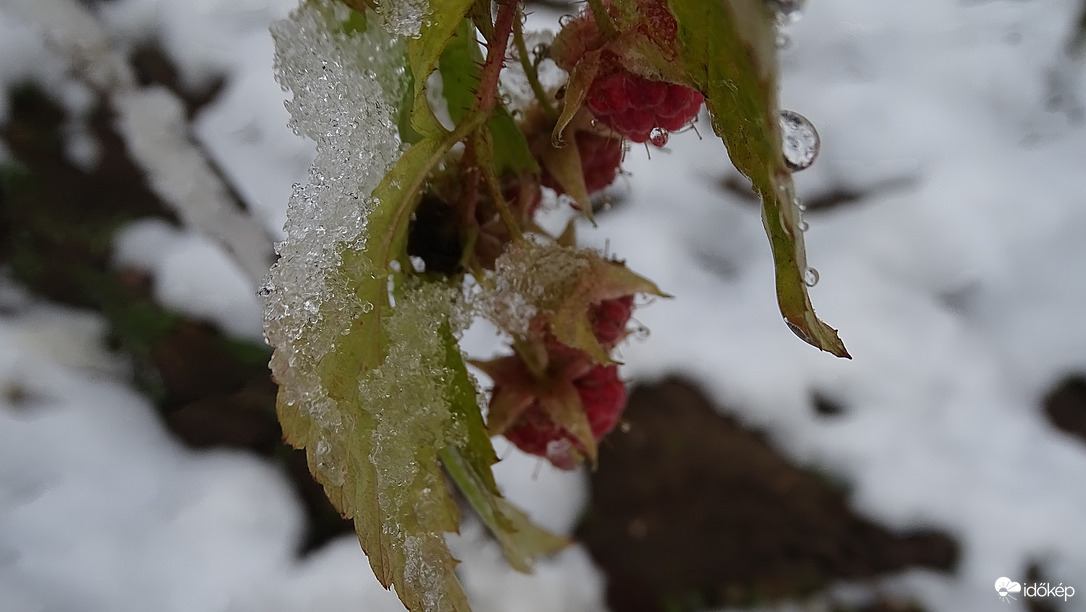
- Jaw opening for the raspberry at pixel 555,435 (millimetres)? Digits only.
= 14
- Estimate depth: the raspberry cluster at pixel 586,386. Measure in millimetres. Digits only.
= 111
